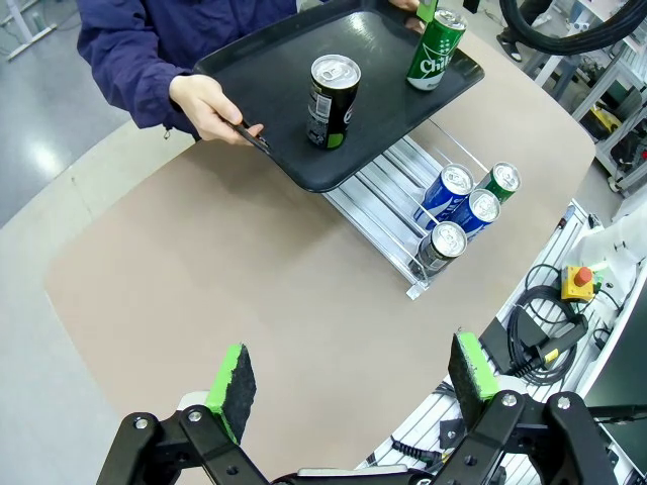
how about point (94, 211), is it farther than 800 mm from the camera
Yes
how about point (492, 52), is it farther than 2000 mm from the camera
No
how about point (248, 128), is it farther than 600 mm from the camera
No
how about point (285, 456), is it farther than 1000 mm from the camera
No
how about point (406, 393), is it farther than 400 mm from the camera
Yes
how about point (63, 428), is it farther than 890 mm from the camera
Yes
